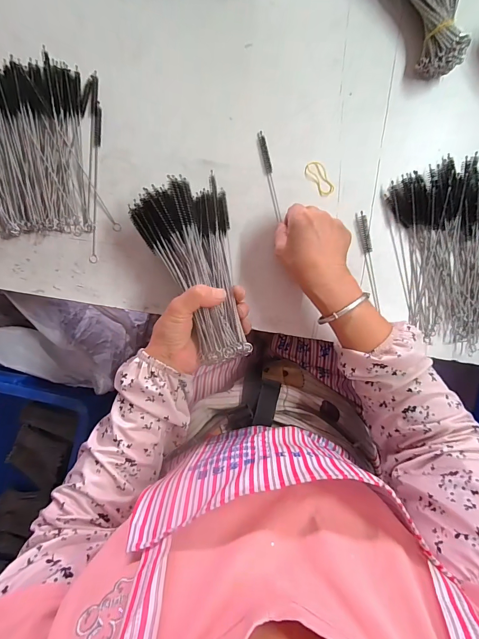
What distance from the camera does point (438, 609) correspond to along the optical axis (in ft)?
0.595

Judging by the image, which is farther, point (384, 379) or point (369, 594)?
point (384, 379)

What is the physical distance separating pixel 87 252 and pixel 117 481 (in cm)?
27.0

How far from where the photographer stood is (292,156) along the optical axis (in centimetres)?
42.2

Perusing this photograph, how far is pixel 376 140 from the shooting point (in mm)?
429

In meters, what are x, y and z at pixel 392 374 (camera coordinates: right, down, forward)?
(0.150, 0.055, 0.321)

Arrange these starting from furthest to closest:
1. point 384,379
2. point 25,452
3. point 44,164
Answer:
point 25,452 > point 44,164 > point 384,379

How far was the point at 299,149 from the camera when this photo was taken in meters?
0.422

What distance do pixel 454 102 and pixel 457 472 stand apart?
1.506 feet

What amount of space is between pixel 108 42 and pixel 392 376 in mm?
522

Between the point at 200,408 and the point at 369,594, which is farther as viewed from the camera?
the point at 200,408

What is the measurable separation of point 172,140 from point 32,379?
1.687 ft

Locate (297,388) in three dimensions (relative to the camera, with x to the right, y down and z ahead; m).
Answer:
(0.080, 0.095, 0.452)

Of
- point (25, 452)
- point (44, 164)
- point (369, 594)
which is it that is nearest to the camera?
point (369, 594)

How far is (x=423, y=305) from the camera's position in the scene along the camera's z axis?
1.403 ft

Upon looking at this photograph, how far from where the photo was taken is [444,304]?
0.425m

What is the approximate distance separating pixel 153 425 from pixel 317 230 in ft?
0.874

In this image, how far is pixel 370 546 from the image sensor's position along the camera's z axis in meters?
0.214

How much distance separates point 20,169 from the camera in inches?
15.57

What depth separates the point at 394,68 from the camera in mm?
428

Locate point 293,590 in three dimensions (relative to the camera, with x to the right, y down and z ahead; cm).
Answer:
(3.1, 15.4, 18.5)

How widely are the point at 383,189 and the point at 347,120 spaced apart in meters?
0.101

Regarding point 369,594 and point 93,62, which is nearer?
point 369,594
